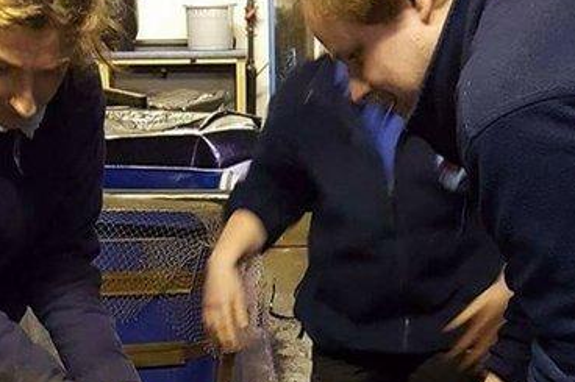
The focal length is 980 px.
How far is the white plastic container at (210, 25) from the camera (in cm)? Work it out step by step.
Edge pixels: (186, 27), (234, 27)
Real size ≈ 22.0 cm
Size in the image = 234 − 186 = 48 px
Distance from the camera = focal length × real size / size in the image = 980 × 22.0 / 48 = 449.2 cm
